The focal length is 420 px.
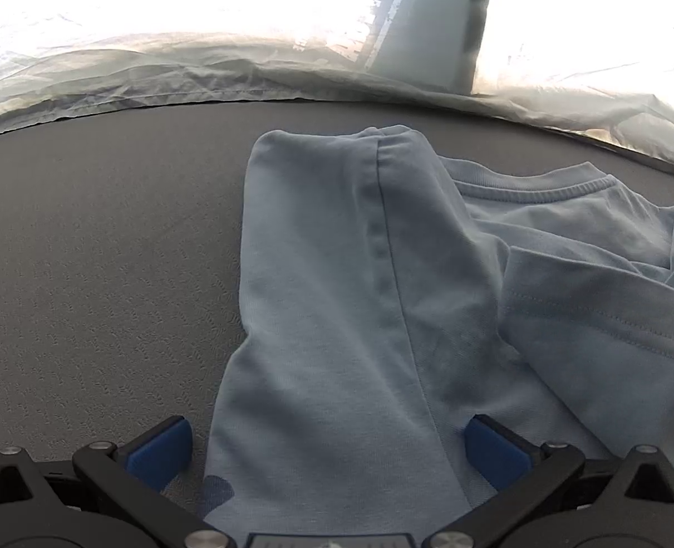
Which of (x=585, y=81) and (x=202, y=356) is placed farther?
(x=585, y=81)

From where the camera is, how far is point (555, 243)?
203mm

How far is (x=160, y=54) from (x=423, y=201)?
0.306 metres

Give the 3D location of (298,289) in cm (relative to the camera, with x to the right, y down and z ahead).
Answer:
(-1.5, 0.6, 16.3)

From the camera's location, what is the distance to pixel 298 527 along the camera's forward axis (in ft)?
0.380

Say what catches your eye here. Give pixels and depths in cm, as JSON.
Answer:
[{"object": "light blue T-shirt", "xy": [358, 308], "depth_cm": 16.1}, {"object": "crinkled white sheet", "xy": [107, 29], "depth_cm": 30.0}]

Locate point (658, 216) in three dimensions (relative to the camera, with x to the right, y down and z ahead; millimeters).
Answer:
(242, -52, 244)

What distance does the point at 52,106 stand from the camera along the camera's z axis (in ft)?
1.080

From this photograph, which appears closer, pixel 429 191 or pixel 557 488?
pixel 557 488

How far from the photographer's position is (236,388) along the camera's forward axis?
140 mm

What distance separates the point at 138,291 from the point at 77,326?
0.037 meters

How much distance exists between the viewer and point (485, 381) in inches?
5.87

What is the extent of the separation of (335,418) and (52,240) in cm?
20.7

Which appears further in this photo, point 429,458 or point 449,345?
point 449,345

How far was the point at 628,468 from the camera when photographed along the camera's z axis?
6.9 centimetres

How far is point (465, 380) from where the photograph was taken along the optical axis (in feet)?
0.485

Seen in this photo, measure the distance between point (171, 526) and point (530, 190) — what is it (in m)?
0.248

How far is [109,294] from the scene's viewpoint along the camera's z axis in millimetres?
187
